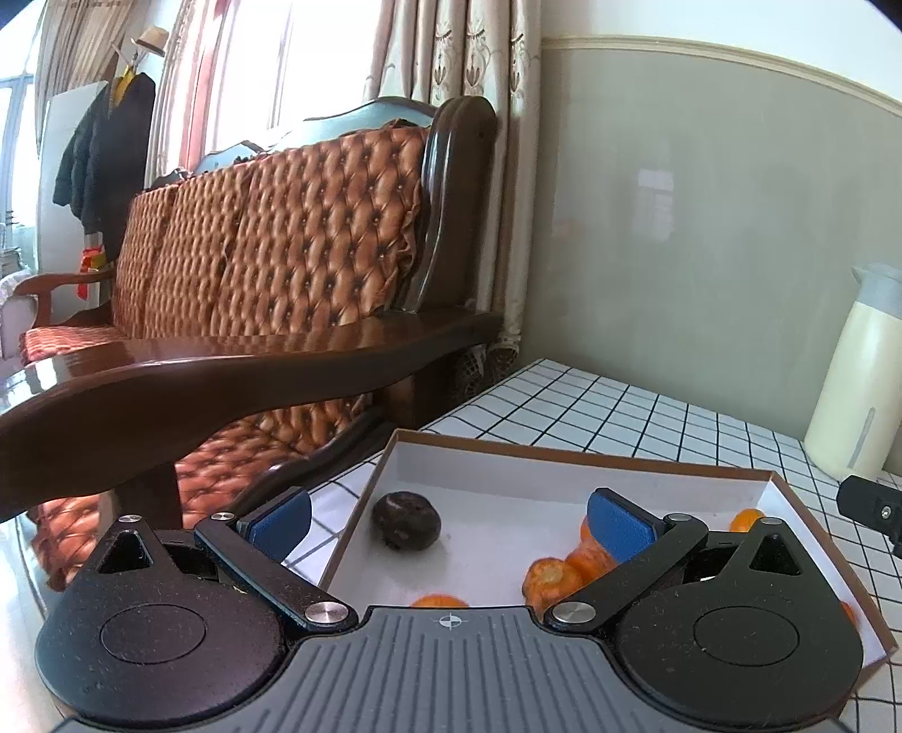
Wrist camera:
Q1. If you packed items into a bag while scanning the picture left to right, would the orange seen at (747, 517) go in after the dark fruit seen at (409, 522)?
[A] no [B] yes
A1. [B] yes

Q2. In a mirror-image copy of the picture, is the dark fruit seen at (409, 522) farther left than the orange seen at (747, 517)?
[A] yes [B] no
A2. [B] no

